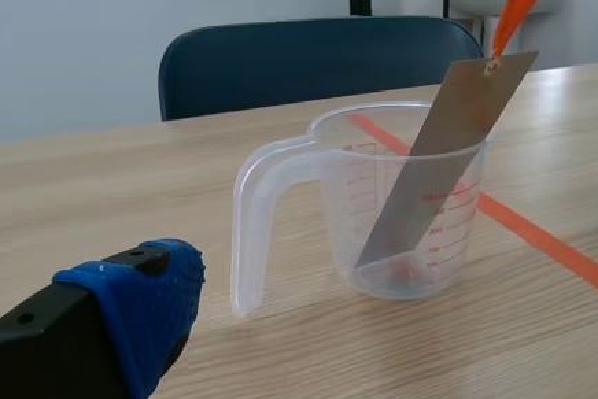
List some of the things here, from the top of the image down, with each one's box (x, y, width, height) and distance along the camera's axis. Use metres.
dark blue chair: [159, 16, 324, 105]; 0.681 m
metal scraper: [357, 52, 181, 215]; 0.223 m
clear plastic measuring cup: [232, 103, 254, 212]; 0.256 m

